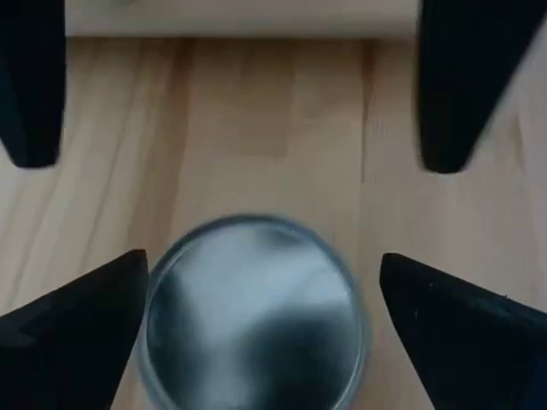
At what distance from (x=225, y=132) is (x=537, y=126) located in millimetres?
193

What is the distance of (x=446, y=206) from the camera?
0.221 metres

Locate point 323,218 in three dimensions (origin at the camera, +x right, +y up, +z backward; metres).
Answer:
(0.028, -0.008, -0.221)

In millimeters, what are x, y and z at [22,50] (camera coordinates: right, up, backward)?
(-47, 29, -65)

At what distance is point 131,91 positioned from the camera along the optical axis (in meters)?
0.265

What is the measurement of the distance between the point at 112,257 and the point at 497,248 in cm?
21.9

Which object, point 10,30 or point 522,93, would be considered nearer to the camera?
point 10,30

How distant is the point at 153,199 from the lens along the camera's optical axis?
0.755 ft

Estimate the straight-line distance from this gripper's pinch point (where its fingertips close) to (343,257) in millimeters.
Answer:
109

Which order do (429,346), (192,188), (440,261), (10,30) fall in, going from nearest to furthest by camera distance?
(10,30)
(429,346)
(440,261)
(192,188)

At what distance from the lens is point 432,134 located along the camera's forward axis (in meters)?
0.074

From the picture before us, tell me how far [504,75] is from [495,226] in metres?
0.174

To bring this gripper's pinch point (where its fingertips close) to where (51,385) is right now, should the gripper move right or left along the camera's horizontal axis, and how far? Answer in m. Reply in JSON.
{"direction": "left", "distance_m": 0.036}

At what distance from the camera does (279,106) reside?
9.98 inches

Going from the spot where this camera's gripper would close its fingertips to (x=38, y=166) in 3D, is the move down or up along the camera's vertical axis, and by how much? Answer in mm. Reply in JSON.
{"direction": "up", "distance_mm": 28}

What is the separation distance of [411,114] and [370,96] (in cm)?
2.9

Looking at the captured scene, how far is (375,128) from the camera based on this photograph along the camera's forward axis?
244 mm

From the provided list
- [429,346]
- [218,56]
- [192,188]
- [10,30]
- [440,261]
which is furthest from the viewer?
[218,56]

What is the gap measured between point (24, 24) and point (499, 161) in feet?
0.804

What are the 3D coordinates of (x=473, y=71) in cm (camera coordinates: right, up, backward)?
(3.4, 2.3, -6.6)

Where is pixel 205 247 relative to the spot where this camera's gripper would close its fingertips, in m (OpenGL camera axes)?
(-0.022, 0.006, -0.009)

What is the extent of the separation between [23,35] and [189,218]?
16.4 centimetres

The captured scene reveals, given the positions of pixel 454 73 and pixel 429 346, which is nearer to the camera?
pixel 454 73

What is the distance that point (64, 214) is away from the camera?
0.749 feet

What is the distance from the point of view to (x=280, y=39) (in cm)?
27.7

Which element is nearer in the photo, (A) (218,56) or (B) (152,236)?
(B) (152,236)

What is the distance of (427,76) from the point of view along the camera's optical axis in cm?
7.3
